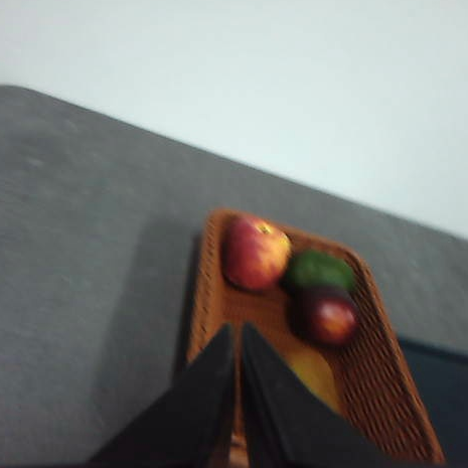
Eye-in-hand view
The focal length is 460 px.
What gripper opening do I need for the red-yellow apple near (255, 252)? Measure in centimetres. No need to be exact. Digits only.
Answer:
7
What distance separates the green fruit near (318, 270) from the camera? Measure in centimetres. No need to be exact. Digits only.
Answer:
48
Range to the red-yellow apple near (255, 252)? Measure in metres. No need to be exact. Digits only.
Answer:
0.45
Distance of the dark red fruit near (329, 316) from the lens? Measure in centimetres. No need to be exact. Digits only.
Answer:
43
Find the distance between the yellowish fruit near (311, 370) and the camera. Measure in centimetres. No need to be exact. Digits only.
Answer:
36
